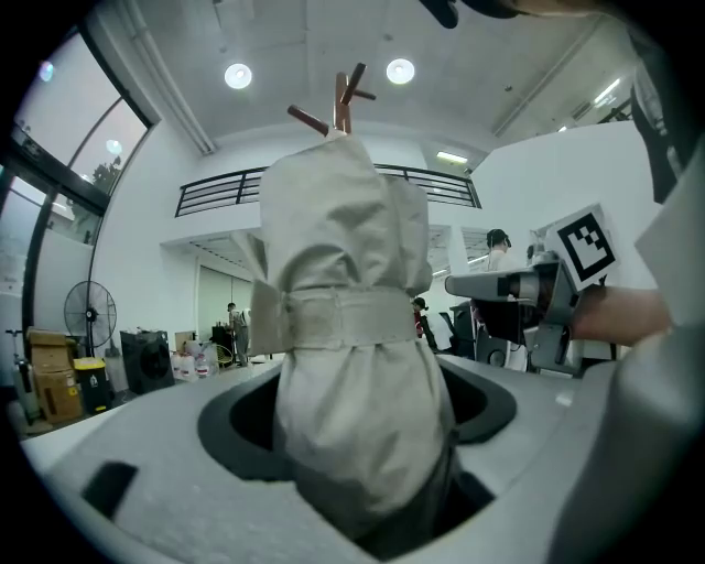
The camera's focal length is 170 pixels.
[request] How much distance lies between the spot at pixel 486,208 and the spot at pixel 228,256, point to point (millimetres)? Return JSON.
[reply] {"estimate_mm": 5726}
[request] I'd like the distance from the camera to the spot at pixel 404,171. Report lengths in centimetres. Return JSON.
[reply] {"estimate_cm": 265.8}
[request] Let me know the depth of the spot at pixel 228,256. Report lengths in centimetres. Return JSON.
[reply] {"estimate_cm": 353.1}
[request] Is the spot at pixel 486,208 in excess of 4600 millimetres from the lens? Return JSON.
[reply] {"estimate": false}
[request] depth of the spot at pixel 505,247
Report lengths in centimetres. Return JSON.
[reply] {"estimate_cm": 111.6}
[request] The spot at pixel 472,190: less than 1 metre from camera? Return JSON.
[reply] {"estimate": false}
